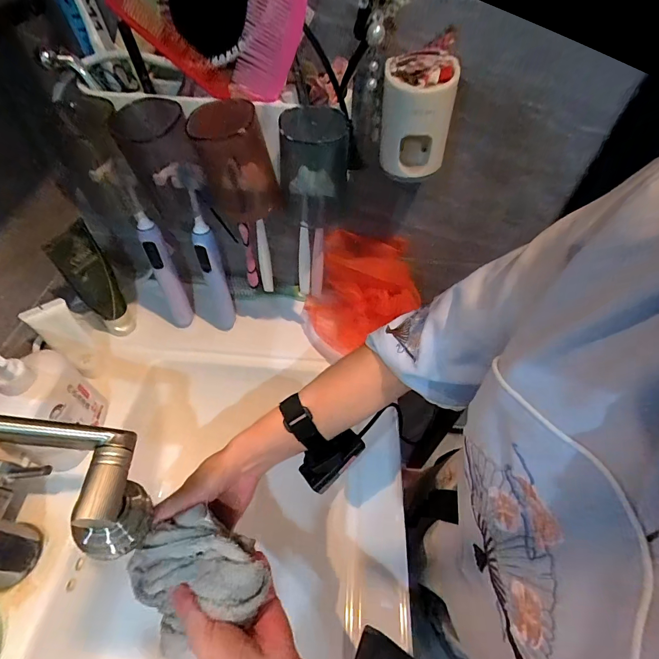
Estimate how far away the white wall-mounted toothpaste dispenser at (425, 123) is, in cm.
37.3
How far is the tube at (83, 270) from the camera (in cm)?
49.1
